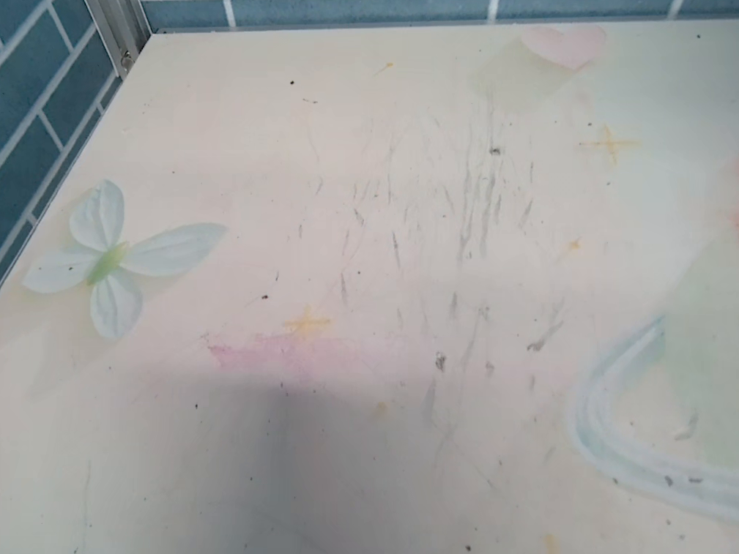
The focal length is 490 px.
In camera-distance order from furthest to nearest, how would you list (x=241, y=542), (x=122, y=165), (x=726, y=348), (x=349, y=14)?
(x=349, y=14) → (x=122, y=165) → (x=726, y=348) → (x=241, y=542)

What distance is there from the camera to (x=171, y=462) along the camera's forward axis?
19.9 centimetres

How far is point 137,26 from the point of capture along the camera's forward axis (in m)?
0.424

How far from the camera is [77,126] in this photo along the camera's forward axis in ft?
1.312

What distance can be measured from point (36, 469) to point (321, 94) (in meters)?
0.266

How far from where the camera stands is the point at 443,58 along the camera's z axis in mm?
350

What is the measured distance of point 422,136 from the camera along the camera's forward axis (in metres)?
0.310

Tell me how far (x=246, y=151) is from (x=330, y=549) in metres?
0.223

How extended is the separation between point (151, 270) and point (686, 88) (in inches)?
12.79

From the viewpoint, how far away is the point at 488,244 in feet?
0.859

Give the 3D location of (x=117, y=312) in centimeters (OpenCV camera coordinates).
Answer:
(-13.3, 1.8, 24.2)

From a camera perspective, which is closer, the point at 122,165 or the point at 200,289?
the point at 200,289

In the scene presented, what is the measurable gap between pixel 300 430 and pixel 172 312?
9.1cm

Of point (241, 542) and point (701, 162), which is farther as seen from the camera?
point (701, 162)

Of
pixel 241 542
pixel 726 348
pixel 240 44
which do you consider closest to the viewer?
pixel 241 542

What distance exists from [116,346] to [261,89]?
20.0cm

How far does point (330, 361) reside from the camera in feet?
0.736

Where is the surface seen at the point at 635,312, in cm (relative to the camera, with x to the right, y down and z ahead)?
(11.5, 1.5, 23.7)

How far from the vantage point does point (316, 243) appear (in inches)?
10.45

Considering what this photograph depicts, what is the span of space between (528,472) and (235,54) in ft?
1.084

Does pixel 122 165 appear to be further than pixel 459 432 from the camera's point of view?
Yes

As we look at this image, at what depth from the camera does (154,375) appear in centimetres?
22.1

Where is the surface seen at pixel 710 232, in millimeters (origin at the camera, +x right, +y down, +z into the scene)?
(158, -19, 261)
